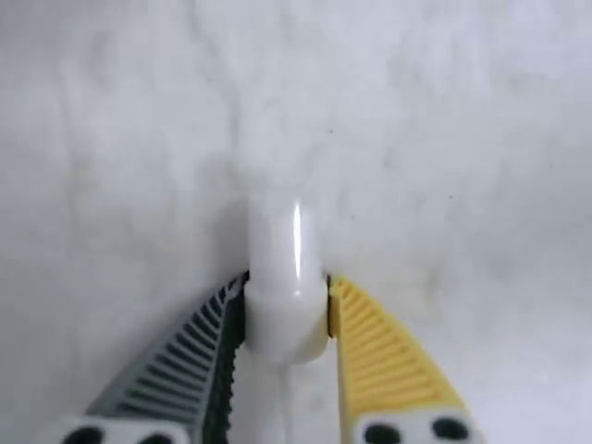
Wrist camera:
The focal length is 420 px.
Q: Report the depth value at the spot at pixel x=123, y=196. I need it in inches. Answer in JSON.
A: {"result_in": 4.7}
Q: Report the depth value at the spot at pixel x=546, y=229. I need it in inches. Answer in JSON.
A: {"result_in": 6.0}
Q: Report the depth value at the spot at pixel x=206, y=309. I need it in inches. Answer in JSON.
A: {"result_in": 4.4}
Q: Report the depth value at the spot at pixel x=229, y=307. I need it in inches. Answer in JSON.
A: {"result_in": 4.4}
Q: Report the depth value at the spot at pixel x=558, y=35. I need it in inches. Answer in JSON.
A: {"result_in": 5.4}
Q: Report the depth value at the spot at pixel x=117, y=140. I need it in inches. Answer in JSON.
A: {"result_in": 4.6}
